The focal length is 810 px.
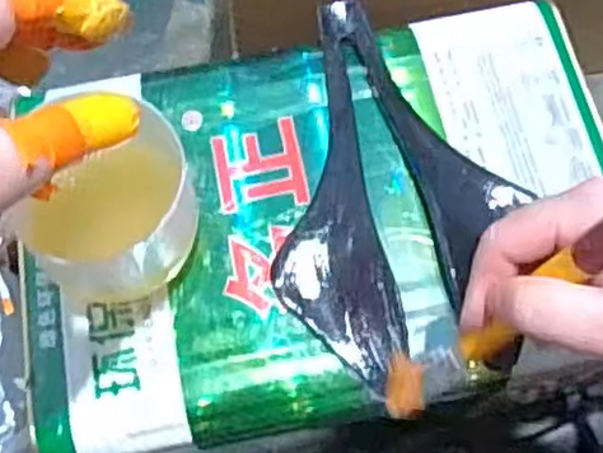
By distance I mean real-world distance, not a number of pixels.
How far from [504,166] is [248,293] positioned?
165mm

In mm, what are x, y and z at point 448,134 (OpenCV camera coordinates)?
(87, -55, 478)

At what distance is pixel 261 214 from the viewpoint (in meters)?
0.469

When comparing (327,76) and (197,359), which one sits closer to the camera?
(197,359)

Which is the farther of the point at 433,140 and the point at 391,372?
the point at 433,140

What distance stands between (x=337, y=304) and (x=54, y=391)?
0.160 meters

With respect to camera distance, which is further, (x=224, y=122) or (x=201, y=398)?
(x=224, y=122)

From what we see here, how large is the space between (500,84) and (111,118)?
29.0 cm

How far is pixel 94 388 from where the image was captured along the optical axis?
43.8 cm

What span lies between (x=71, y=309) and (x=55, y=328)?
0.013 metres

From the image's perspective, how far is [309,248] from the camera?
17.67 inches

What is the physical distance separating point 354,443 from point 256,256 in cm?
23.7

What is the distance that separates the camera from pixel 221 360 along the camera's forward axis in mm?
440

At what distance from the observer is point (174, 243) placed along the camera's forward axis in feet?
1.453

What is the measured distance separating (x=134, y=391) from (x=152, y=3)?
476mm

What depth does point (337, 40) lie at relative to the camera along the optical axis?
496 millimetres

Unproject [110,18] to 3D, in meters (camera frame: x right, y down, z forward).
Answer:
(-0.071, -0.077, 0.295)

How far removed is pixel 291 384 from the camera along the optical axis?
1.441ft

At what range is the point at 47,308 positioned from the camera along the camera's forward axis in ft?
1.486

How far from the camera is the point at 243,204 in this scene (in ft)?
1.547

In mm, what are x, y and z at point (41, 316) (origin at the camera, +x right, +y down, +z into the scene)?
(-145, 50, 452)
